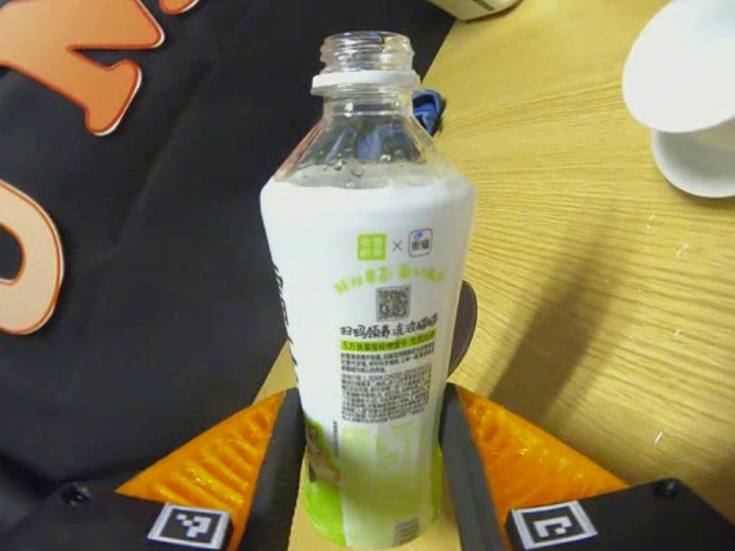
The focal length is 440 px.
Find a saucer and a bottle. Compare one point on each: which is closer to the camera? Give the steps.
Saucer: pixel (713, 172), depth ≈ 10.9 cm
Bottle: pixel (370, 203), depth ≈ 8.7 cm
Compare the depths: 8.7 < 10.9
Closer to the camera: bottle
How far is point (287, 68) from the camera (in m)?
0.56
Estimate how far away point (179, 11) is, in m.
0.49
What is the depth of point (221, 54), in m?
0.53
